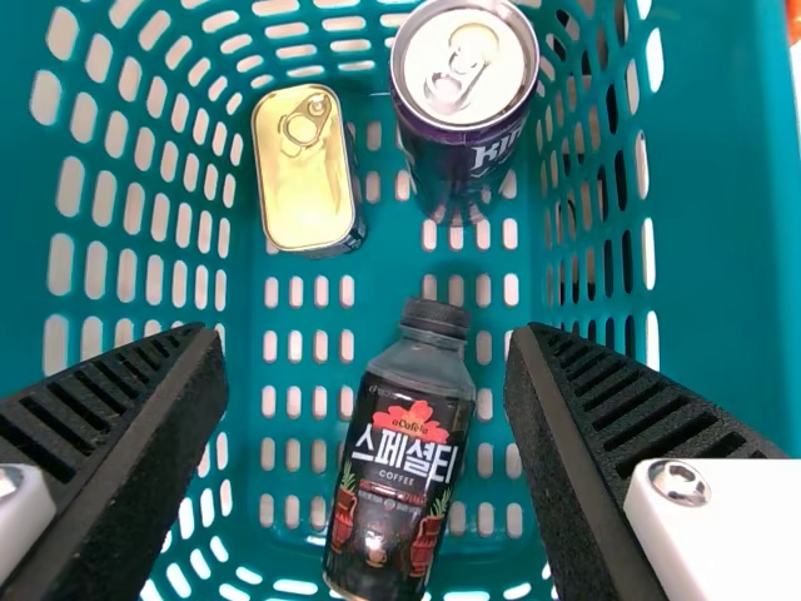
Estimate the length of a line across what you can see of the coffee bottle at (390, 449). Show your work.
Physical size ≈ 6.3 cm
Edges: (346, 440), (462, 466)
Size in pixels = √((462 - 346)² + (466 - 440)²) = 119 px
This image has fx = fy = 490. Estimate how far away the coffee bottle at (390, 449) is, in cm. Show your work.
Depth = focal length × physical size / size in pixels = 490 × 6.3 / 119 = 25.9 cm
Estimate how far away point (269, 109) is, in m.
0.296
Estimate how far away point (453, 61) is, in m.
0.181
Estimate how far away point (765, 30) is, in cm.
11.9
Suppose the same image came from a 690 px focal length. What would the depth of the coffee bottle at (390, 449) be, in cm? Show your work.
Depth = focal length × physical size / size in pixels = 690 × 6.3 / 119 = 36.5 cm
